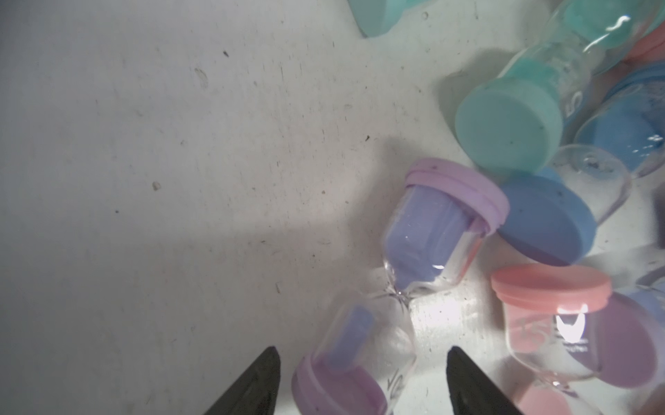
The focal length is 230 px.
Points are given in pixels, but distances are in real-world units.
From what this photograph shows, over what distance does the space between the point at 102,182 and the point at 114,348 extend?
0.07 meters

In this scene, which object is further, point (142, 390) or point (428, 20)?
point (428, 20)

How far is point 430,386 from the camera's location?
0.13 m

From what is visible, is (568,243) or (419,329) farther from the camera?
(419,329)

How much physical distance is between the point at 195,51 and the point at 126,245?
0.09m

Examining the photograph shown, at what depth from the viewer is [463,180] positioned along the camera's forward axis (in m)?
0.10

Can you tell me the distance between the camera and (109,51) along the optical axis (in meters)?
0.11

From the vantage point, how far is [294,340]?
0.388 ft

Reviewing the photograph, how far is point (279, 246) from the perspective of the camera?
0.12m

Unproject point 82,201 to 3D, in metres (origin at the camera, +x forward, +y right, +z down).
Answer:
(0.105, -0.119, -0.007)

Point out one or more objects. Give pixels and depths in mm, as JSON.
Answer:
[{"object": "blue hourglass", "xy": [539, 223], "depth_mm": 112}, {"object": "purple hourglass", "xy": [424, 237], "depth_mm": 94}]

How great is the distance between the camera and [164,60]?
111mm

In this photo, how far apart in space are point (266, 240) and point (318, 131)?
5.8 centimetres

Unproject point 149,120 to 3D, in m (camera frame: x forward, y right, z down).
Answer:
(0.109, -0.092, -0.042)

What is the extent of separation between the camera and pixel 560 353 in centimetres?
10.7

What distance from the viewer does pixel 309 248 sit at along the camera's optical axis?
0.12 meters

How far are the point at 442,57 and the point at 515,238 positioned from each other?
0.332 ft
